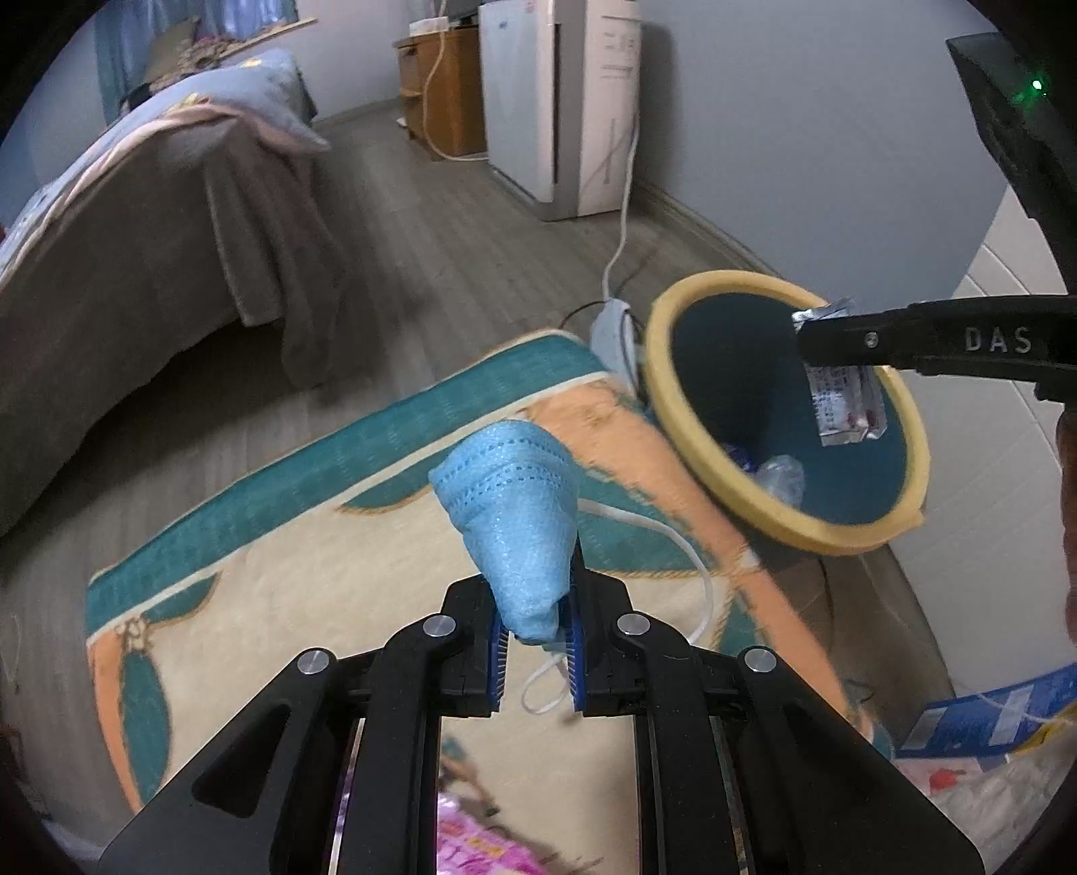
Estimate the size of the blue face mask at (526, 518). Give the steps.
Physical size ≈ 4.0 cm
Endpoints: (480, 431), (566, 592)
Apparent size = √((566 − 480)² + (592 − 431)²) = 183 px
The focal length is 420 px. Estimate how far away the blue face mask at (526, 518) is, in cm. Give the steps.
Distance from the camera = focal length × physical size / apparent size = 420 × 4.0 / 183 = 9.2 cm
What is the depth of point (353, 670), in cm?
6.4
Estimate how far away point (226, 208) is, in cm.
34.8
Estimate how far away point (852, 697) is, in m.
0.338
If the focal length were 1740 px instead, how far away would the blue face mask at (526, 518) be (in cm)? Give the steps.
Distance from the camera = focal length × physical size / apparent size = 1740 × 4.0 / 183 = 38.0 cm
